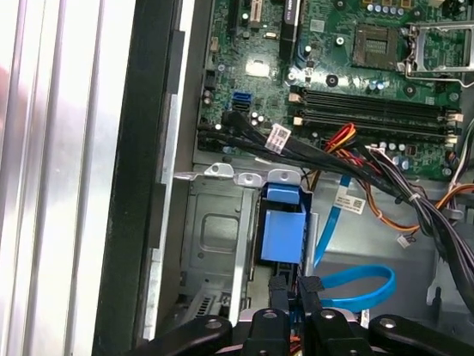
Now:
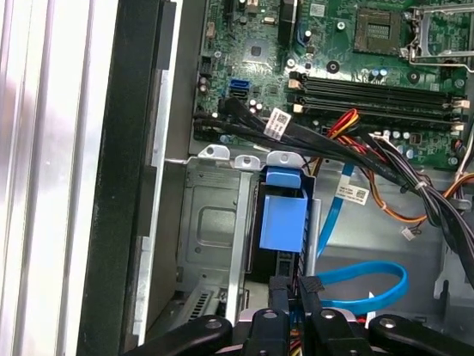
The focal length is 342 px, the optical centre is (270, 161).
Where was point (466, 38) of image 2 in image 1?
[461, 53]
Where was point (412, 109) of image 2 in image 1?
[408, 122]
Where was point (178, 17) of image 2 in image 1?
[186, 45]
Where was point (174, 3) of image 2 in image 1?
[183, 32]
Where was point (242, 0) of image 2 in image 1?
[245, 16]
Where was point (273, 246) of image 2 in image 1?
[273, 258]
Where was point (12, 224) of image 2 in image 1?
[23, 229]
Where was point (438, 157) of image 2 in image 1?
[432, 168]
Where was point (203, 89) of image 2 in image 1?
[207, 101]
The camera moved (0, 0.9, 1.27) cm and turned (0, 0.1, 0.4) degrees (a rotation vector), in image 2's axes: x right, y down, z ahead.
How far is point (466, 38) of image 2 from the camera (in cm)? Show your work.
Same point in image 1: (461, 53)
Lens distortion: small
Corrected for the turn = (461, 53) rotated by (0, -0.1, -0.4) degrees = (459, 52)
Shift in y = 52 − 38 = 14 px
Pixels from centre = 52 − 161 = -109 px
Depth = (focal length × move down − pixels from centre × move ahead) ÷ shift = (342 × 0.9 − (-109) × 1.27) ÷ 14 = (307.8 − (-138.43)) ÷ 14 = 446.23 ÷ 14 = 31.9 cm
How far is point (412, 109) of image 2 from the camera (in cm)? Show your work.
Same point in image 1: (408, 122)
Lens distortion: small
Corrected for the turn = (408, 122) rotated by (0, -0.1, -0.4) degrees = (407, 121)
Shift in y = 121 − 109 = 12 px
Pixels from centre = 121 − 161 = -40 px
Depth = (focal length × move down − pixels from centre × move ahead) ÷ shift = (342 × 0.9 − (-40) × 1.27) ÷ 12 = (307.8 − (-50.8)) ÷ 12 = 358.6 ÷ 12 = 29.9 cm
